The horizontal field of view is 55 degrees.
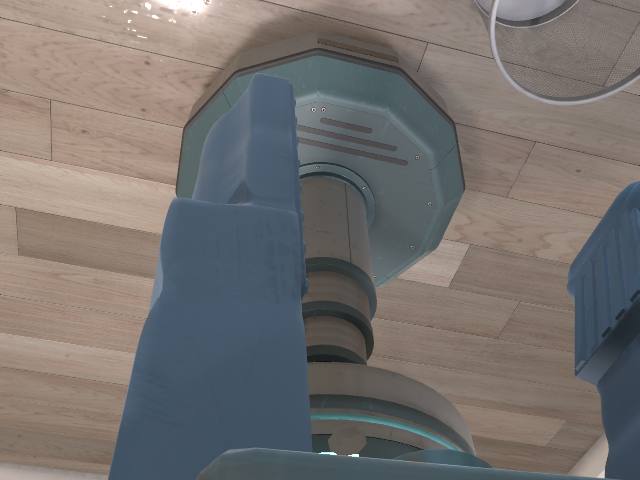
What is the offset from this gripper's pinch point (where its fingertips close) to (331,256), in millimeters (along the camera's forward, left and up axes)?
(728, -26, -48)

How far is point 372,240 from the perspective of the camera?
1.148 metres

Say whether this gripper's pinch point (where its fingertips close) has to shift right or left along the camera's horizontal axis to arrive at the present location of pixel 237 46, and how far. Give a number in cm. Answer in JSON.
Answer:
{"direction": "left", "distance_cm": 14.2}

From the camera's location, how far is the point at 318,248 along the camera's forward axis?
0.888 metres

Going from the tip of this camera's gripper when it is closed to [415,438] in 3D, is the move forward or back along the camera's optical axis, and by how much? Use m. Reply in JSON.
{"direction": "forward", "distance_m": 0.413}

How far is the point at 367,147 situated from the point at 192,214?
3.126 feet

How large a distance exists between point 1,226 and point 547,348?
138.3cm

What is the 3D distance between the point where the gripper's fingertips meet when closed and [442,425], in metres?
0.509

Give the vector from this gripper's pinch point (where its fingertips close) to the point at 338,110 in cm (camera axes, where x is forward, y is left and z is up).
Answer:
(83.4, -3.9, 18.4)

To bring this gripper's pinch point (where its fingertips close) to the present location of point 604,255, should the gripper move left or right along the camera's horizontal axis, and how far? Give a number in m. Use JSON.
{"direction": "right", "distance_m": 0.075}

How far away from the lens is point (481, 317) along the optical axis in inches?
61.52

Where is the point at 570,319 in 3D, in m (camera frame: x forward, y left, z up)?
(1.569, -0.641, -0.203)

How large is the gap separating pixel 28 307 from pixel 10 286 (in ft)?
0.244

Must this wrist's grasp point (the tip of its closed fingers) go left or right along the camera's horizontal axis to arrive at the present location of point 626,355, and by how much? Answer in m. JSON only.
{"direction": "right", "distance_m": 0.070}

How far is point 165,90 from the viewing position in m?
1.172

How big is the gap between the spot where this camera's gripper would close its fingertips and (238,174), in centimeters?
4.3

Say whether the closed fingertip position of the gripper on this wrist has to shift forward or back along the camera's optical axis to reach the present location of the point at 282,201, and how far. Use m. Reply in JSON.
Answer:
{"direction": "back", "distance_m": 0.048}

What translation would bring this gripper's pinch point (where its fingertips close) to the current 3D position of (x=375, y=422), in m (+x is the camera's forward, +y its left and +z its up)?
(0.408, -0.059, -0.190)

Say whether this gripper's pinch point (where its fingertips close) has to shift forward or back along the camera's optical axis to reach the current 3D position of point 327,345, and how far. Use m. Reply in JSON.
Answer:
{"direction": "forward", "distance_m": 0.618}

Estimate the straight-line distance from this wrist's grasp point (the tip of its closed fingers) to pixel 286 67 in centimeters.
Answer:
87.4
